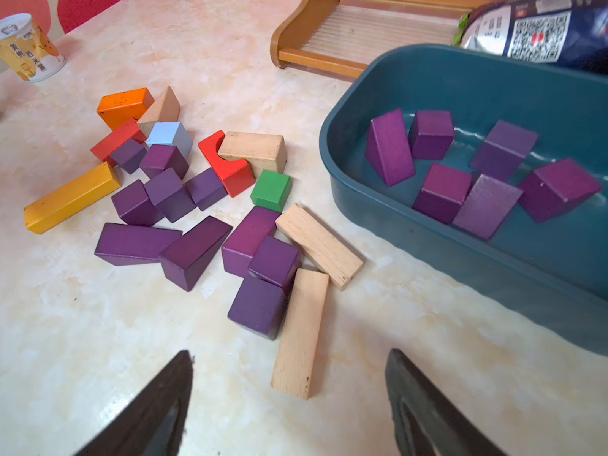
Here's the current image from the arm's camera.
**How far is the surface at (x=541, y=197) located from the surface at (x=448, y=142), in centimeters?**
7.5 centimetres or so.

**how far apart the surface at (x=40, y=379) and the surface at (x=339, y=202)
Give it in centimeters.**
About 26.2 centimetres, straight-line.

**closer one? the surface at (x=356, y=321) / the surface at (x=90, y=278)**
Looks like the surface at (x=356, y=321).

